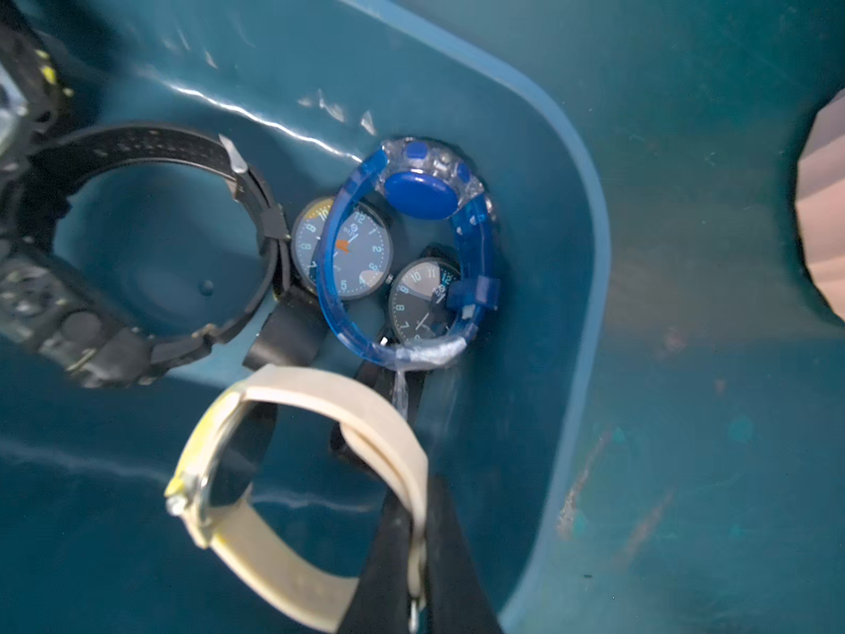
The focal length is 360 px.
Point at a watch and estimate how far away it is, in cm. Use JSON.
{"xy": [8, 276], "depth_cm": 8.1}
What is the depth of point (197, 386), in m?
0.138
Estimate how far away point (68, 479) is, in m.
0.118
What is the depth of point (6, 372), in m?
0.123
